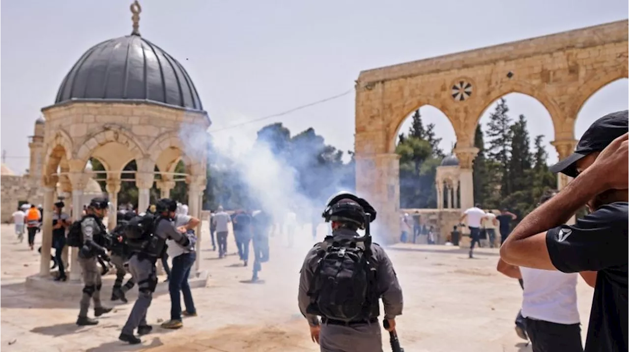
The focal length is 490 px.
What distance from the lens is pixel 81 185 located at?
8938 mm

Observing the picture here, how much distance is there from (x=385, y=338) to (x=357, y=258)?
11.1 ft

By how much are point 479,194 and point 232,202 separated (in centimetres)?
2672

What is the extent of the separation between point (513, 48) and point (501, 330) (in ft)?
45.0

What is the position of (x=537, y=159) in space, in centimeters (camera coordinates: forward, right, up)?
(4484, 2051, 153)

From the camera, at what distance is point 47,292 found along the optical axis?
28.3ft

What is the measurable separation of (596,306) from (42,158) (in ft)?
33.6

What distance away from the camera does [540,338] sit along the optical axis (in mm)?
3086

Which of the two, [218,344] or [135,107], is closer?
[218,344]

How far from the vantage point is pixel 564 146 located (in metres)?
16.4

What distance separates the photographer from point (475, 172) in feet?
148

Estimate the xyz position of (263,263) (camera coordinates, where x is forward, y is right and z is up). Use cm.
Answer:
(1323, -138, -238)

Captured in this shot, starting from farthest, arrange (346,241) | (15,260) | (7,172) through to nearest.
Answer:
(7,172)
(15,260)
(346,241)

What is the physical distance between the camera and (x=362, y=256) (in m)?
2.93

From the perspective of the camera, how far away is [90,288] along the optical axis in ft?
21.3

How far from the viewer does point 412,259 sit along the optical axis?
47.0 feet

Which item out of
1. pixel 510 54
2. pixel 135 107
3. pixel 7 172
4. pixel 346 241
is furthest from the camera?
pixel 7 172

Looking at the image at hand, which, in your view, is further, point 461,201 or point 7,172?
point 7,172

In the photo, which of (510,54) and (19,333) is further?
(510,54)

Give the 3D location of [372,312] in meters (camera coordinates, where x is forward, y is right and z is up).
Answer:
(2.91, 0.35, -0.81)

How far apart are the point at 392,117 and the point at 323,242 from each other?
57.2 ft

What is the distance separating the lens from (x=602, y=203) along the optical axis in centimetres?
154

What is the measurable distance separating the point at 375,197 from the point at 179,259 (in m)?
14.2
